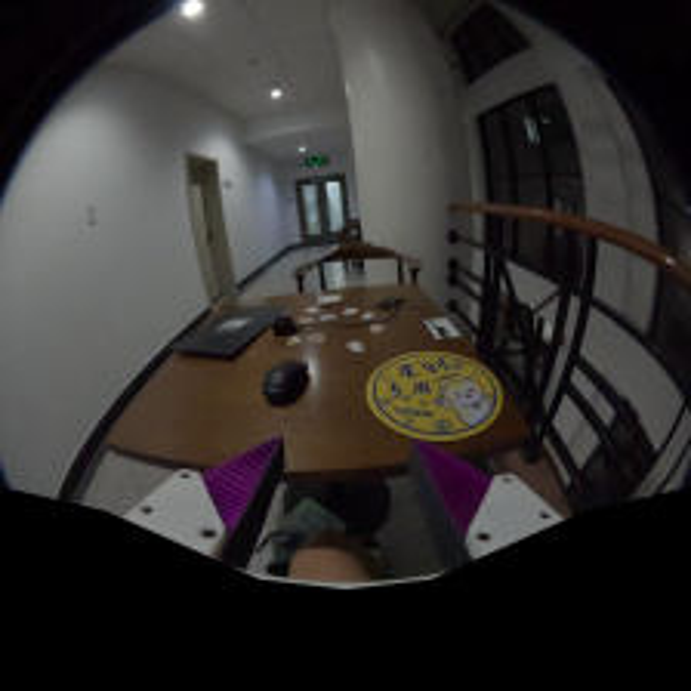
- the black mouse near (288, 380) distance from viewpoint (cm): 42.8
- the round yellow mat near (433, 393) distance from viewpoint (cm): 40.0
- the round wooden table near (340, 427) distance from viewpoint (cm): 36.1
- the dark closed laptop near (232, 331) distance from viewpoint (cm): 66.4
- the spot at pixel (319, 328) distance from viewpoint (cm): 66.2
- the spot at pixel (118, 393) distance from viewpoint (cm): 149.5
